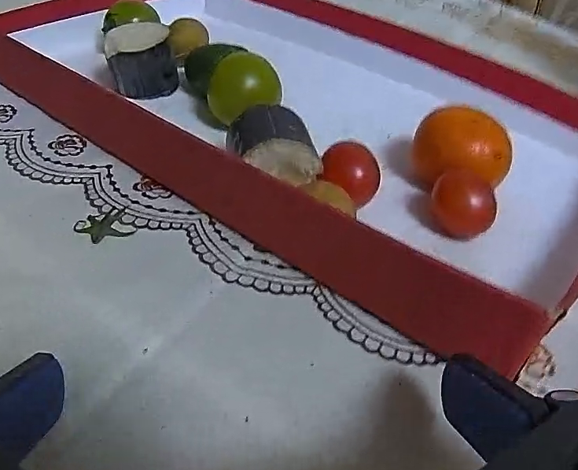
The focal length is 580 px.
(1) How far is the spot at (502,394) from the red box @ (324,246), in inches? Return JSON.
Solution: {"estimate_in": 3.7}
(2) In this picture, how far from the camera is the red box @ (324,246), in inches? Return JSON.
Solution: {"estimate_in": 7.4}
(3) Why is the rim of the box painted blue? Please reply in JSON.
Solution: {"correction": "The rim of the box is red, not blue."}
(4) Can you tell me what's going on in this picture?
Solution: A shallow box with red sides and a white inside holds small round red, orange, green and brownish produce along with dark-skinned cut chunks, on a pale patterned cloth with dark gripper tips at the bottom corners.
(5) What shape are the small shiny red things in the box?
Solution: They are round, like little balls.
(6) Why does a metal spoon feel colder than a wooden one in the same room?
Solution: Metal conducts heat away from your hand faster than wood does.
